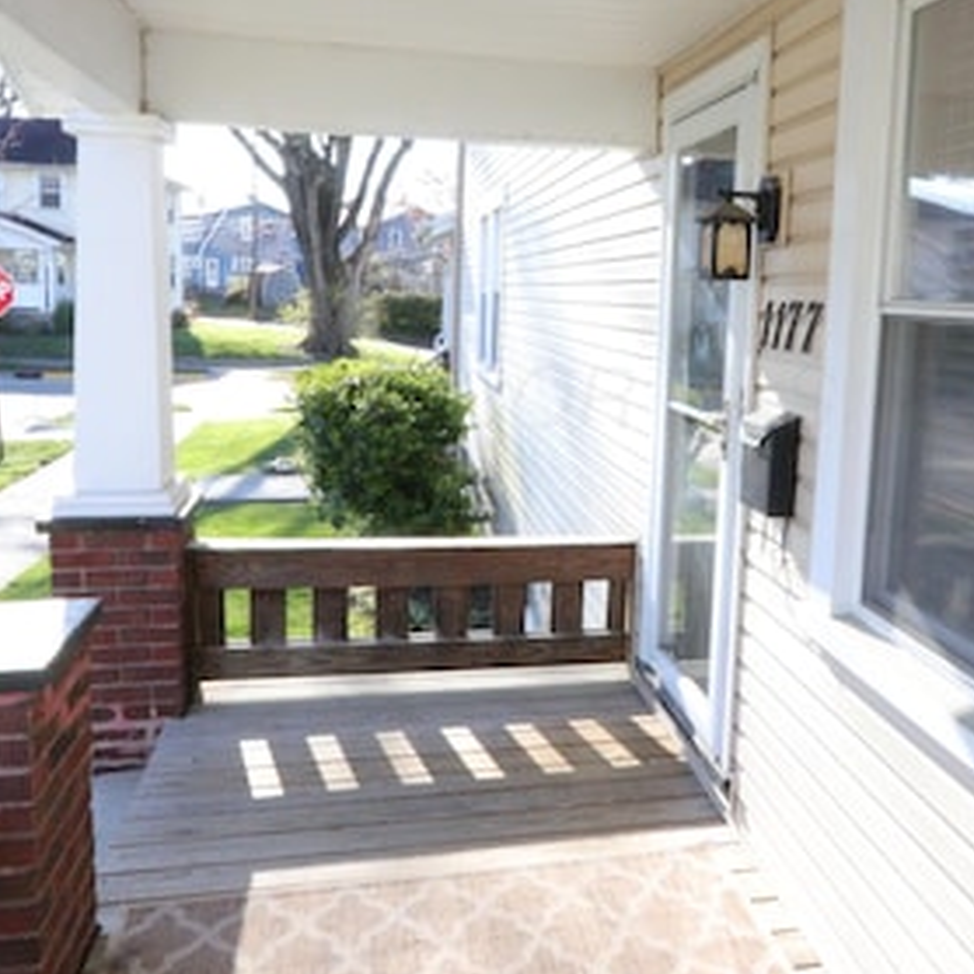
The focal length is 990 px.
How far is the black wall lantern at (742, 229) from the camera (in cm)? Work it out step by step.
Edges: (742, 189), (742, 282)
Actual size ≈ 25.9 cm
Apparent size = 282 − 189 = 93 px
Depth = focal length × actual size ÷ apparent size = 990 × 25.9 ÷ 93 = 275.7 cm
